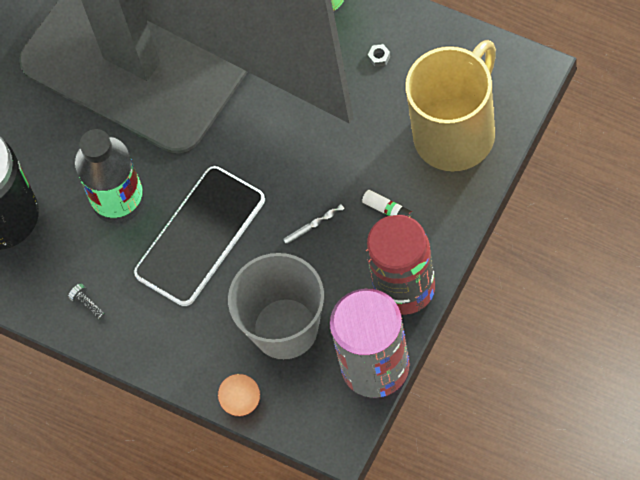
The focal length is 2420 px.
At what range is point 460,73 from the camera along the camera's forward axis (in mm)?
2403

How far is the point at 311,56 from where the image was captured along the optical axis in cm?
226.1

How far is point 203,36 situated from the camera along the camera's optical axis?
7.784ft

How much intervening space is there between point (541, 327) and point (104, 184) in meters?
1.017

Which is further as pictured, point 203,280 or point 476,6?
point 476,6

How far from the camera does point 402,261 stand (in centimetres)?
226.6

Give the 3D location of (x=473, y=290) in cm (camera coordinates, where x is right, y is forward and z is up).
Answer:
(20.6, 325.6, -6.8)

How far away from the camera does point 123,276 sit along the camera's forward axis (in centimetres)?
241.5

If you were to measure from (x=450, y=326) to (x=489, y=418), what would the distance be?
0.141 m

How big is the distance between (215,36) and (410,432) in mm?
969

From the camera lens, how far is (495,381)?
320.0cm

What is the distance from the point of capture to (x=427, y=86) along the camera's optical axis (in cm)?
241.4

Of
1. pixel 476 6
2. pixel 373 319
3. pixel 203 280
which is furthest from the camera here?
pixel 476 6

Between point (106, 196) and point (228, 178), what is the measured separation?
133mm

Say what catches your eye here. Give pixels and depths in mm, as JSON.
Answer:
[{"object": "battery", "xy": [384, 204], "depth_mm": 2403}]

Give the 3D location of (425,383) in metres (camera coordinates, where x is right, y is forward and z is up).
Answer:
(0.140, 3.209, -0.190)

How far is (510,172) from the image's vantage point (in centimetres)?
242.0
